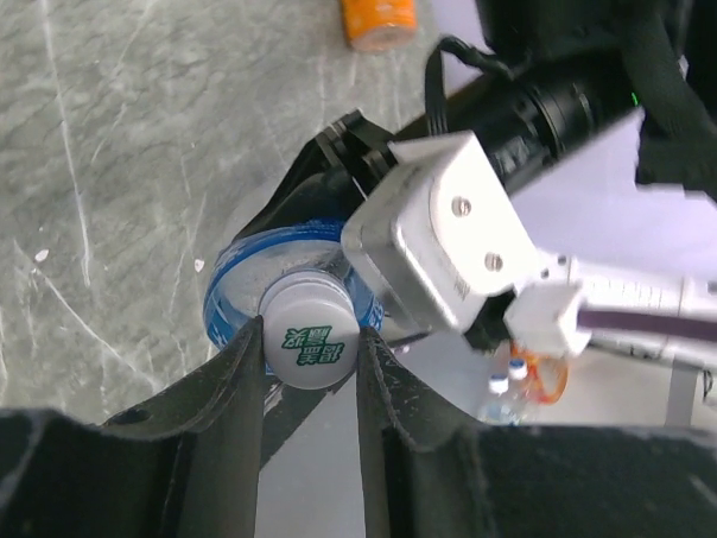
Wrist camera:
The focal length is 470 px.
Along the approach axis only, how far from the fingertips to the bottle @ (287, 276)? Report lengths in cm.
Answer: 0.9
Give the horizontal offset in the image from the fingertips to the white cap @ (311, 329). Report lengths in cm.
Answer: left by 0.1
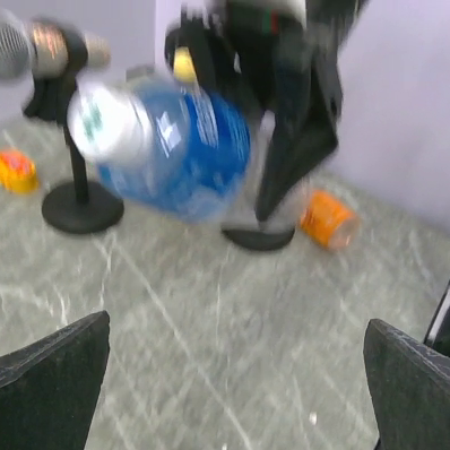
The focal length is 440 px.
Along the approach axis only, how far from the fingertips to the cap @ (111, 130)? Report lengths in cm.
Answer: 8.7
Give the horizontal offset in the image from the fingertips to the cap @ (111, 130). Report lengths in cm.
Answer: left by 5.7
